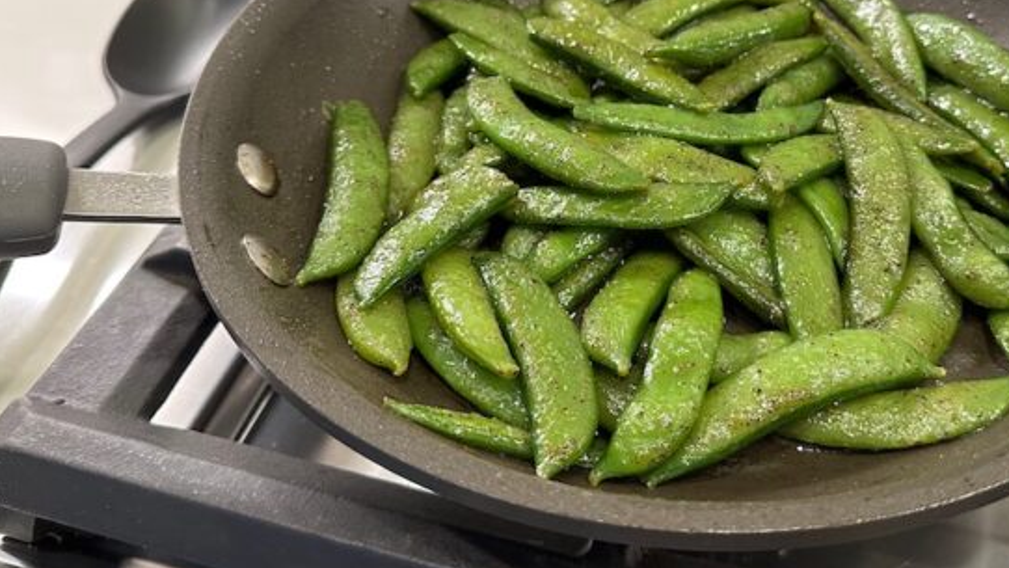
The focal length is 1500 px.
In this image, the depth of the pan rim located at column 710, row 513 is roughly 334 mm.
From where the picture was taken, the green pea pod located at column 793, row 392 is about 376 mm away.
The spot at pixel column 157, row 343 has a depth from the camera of 410 mm.
